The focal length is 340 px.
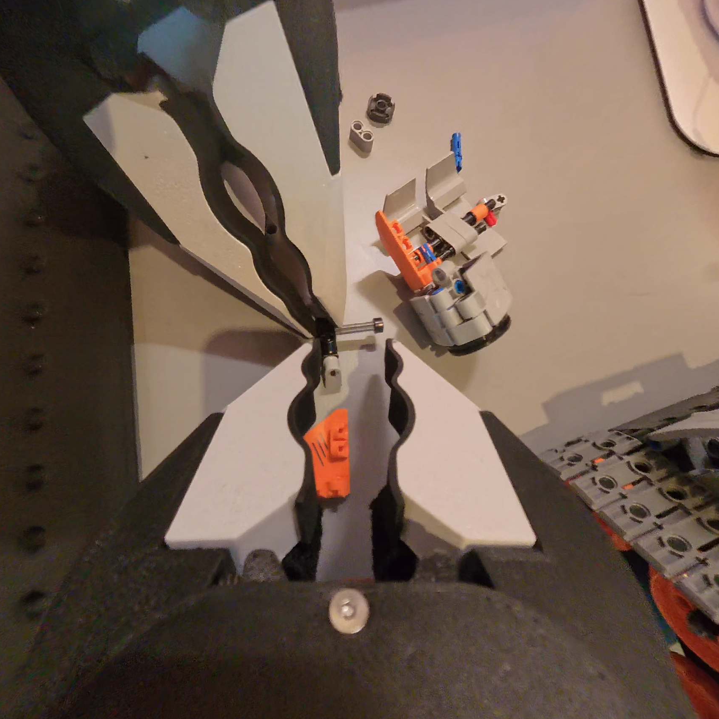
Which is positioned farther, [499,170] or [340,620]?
[499,170]

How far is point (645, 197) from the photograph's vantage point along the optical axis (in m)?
0.218

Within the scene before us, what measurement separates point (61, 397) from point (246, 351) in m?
0.073

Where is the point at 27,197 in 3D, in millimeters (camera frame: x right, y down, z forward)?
(-144, -69, 148)

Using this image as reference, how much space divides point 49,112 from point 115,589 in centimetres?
12.7

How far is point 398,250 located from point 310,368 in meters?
0.074

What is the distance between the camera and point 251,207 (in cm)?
18.1

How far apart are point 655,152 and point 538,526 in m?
0.277

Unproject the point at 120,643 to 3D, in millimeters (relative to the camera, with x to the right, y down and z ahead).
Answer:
(-35, 41, 46)

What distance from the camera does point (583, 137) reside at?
0.733 feet

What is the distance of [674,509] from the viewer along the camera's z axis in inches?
4.52

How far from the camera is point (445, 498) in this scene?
0.069 meters

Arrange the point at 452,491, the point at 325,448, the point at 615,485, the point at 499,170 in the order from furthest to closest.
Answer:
the point at 499,170 > the point at 325,448 > the point at 615,485 > the point at 452,491

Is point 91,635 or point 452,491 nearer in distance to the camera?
point 91,635

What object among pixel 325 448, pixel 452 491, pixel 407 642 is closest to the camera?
pixel 407 642

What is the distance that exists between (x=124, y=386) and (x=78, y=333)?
2.7cm

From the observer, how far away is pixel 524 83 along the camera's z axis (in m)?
0.229

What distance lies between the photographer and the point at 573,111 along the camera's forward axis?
0.228m

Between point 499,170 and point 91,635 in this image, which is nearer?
point 91,635

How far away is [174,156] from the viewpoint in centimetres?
10.7

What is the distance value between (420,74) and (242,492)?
0.260 meters

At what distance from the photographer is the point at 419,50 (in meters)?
0.225

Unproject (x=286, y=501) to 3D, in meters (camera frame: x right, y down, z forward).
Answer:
(-0.015, 0.029, 0.067)
